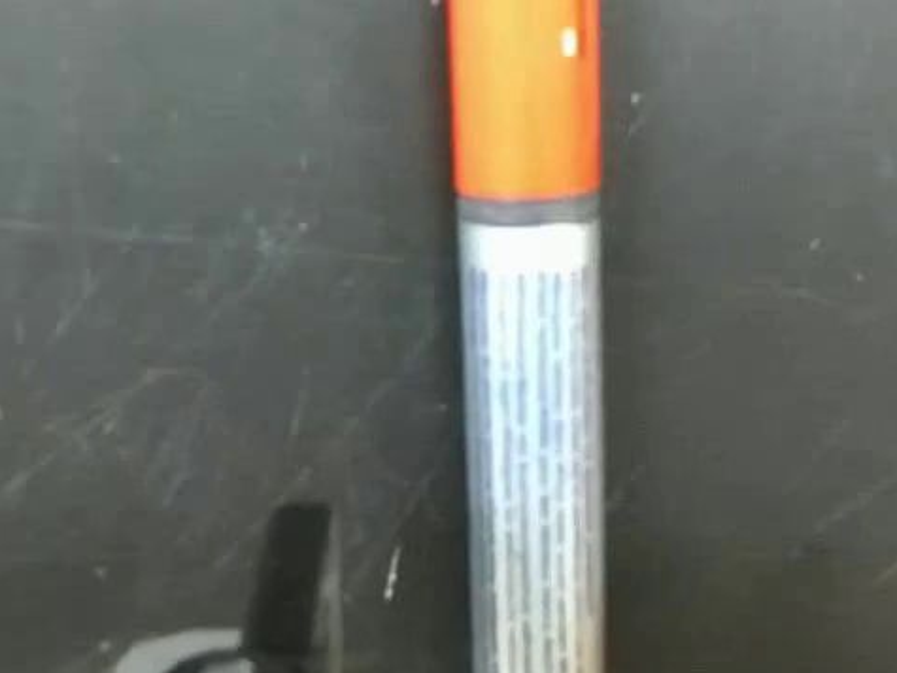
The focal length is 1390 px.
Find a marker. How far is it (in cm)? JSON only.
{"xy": [531, 386], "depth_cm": 17.8}
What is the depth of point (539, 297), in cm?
17.3
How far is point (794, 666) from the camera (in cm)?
21.3
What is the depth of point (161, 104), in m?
0.180
